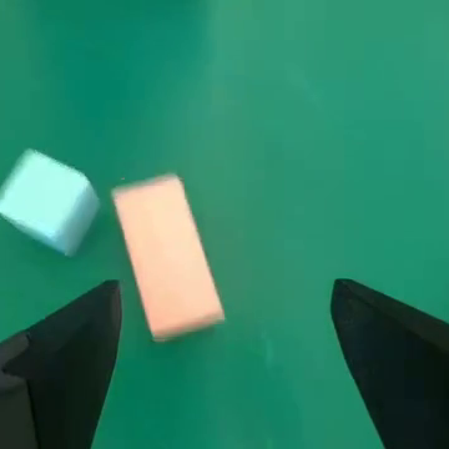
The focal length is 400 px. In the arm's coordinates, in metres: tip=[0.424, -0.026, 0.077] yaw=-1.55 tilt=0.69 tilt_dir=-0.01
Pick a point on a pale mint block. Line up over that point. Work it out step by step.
Pale mint block: pixel (48, 200)
Where the gripper would land: (208, 318)
Offset right in the picture ≈ -0.069 m
Offset up in the picture ≈ 0.048 m
Picture right, in the arm's axes = (cos(yaw), sin(yaw)) = (cos(-1.55), sin(-1.55)) = (0.021, -1.000)
Picture up, in the arm's axes = (-sin(yaw), cos(yaw)) = (1.000, 0.021)
Move = offset right × picture right + offset up × picture up = -0.069 × (0.021, -1.000) + 0.048 × (1.000, 0.021) = (0.047, 0.070) m
Goal = tip + move = (0.424, -0.026) + (0.047, 0.070) = (0.471, 0.044) m
Length of the move = √(0.047² + 0.070²) = 0.084 m
Lined up already (within 0.02 m)? 0.084 ≥ 0.02, so no
